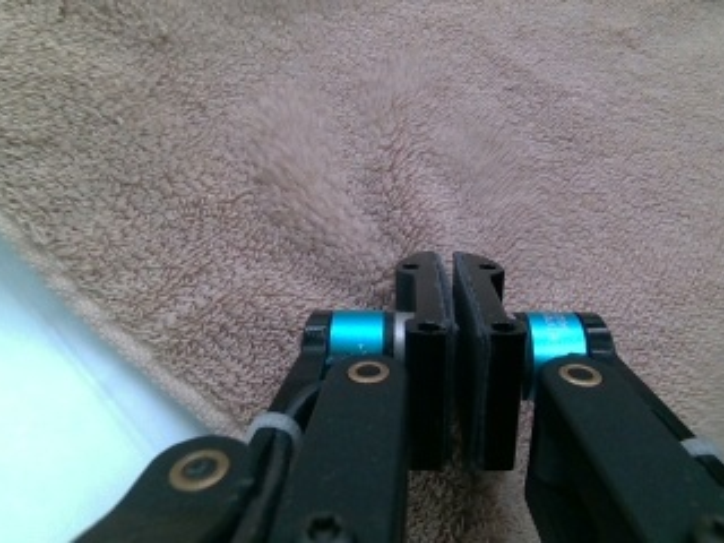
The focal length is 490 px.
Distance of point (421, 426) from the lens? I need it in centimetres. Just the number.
7.9
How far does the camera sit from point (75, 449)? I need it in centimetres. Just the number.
10.3
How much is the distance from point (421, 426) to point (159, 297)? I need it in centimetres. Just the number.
6.1
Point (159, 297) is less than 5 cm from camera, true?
No
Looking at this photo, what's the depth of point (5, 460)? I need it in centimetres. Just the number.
10.2
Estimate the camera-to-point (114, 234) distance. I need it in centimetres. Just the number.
11.6
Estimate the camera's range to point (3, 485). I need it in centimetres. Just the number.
9.9
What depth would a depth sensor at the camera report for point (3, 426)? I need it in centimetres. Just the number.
10.5
